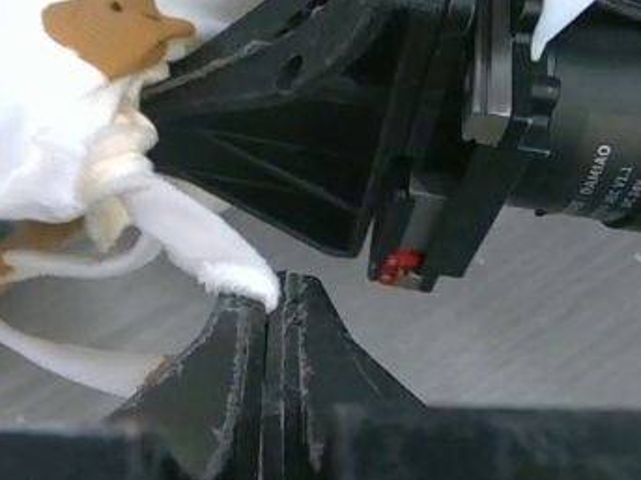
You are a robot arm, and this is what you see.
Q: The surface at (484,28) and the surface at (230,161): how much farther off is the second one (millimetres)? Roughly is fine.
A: 68
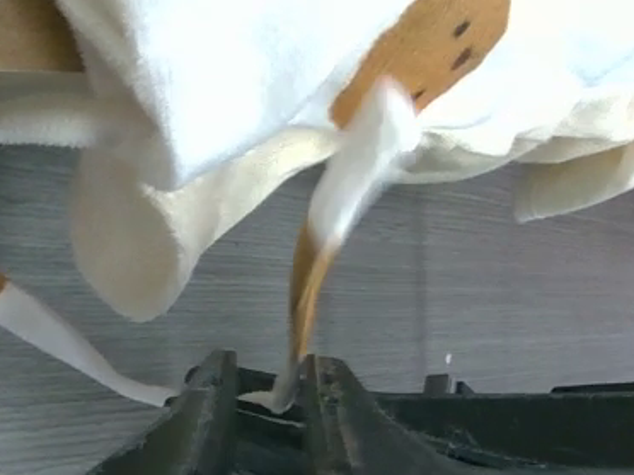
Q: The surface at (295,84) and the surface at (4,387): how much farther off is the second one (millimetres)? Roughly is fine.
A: 109
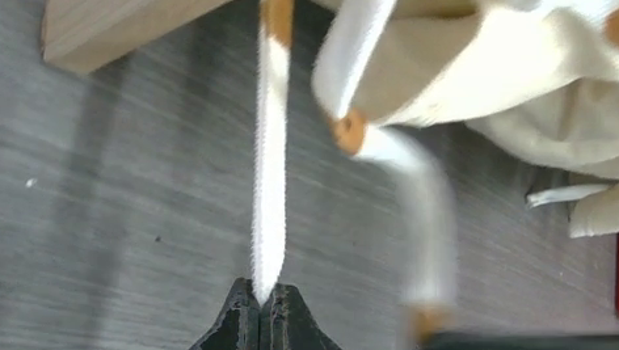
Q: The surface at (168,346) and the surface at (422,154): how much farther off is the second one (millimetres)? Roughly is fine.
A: 148
